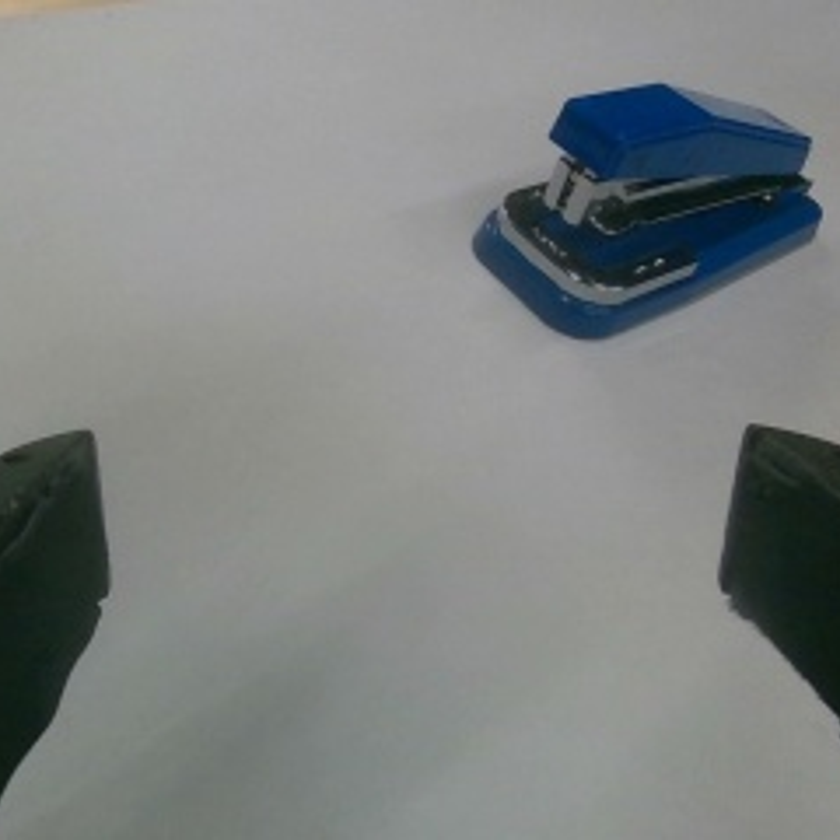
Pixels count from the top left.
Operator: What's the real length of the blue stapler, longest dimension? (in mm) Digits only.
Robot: 104
